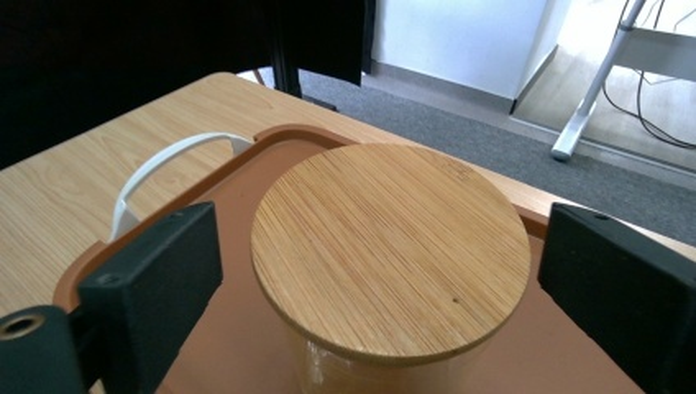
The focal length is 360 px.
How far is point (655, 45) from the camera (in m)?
1.328
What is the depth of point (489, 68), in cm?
160.8
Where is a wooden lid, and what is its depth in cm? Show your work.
Position in the image: (389, 242)
Endpoints: (253, 254), (529, 254)
Span in pixels = 529 - 253 = 276 px
True span ≈ 6.3 cm
Distance from the camera = focal length * true span / span in pixels = 360 * 6.3 / 276 = 8.2 cm
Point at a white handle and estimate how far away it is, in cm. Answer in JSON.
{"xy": [127, 220], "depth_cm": 18.3}
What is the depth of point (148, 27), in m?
1.090
